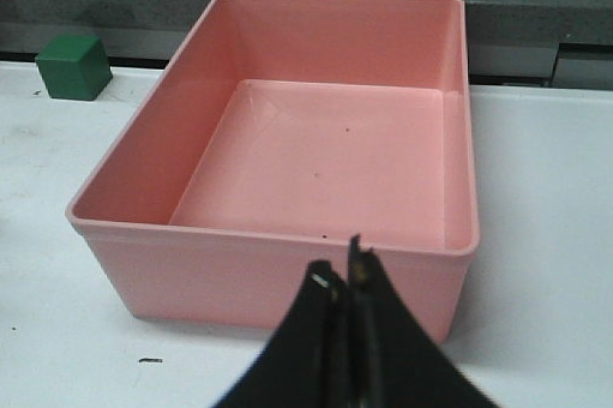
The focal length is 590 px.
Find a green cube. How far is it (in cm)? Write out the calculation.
Position in the image: (72, 63)
Opposite edges: (62, 36), (87, 100)
Span in the image = √((87 − 62)² + (100 − 36)²) = 69 px
Actual span ≈ 7.2 cm
Depth = focal length × actual span ÷ span in the image = 590 × 7.2 ÷ 69 = 61.6 cm
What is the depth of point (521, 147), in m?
0.54
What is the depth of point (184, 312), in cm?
39.8
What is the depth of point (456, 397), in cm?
6.8
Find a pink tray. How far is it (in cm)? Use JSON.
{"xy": [305, 125], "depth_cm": 57.1}
